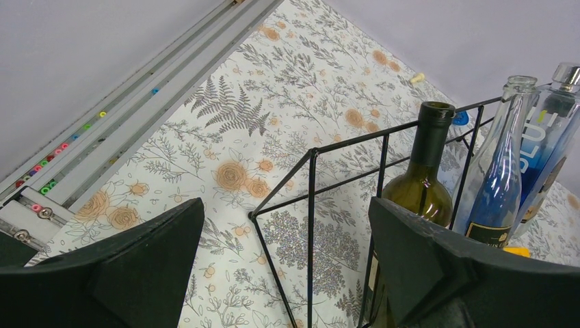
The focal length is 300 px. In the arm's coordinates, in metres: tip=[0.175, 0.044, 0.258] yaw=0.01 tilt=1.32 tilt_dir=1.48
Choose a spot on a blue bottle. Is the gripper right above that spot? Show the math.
Blue bottle: pixel (552, 119)
Spot straight below the gripper: (213, 261)
Gap right in the picture ≈ 0.397 m
Gap up in the picture ≈ 0.179 m
Picture right, in the arm's axes = (cos(yaw), sin(yaw)) = (cos(0.01), sin(0.01)) = (1.000, 0.010)
Picture up, in the arm's axes = (-sin(yaw), cos(yaw)) = (-0.010, 1.000)
Move = gap right * picture right + gap up * picture up = 0.397 * (1.000, 0.010) + 0.179 * (-0.010, 1.000) = (0.395, 0.183) m
Target = tip + move = (0.175, 0.044) + (0.395, 0.183) = (0.570, 0.227) m
Length of the move = sqrt(0.395^2 + 0.183^2) = 0.435 m
Lined up (within 0.02 m)? 0.435 >= 0.02, so no
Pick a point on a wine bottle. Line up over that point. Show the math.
Wine bottle: pixel (416, 190)
Spot straight below the gripper: (213, 261)
Gap right in the picture ≈ 0.167 m
Gap up in the picture ≈ 0.056 m
Picture right, in the arm's axes = (cos(yaw), sin(yaw)) = (cos(0.01), sin(0.01)) = (1.000, 0.010)
Picture up, in the arm's axes = (-sin(yaw), cos(yaw)) = (-0.010, 1.000)
Move = gap right * picture right + gap up * picture up = 0.167 * (1.000, 0.010) + 0.056 * (-0.010, 1.000) = (0.166, 0.058) m
Target = tip + move = (0.175, 0.044) + (0.166, 0.058) = (0.341, 0.102) m
Length of the move = sqrt(0.166^2 + 0.058^2) = 0.176 m
Lined up to begin with (within 0.02 m)? 0.176 >= 0.02, so no
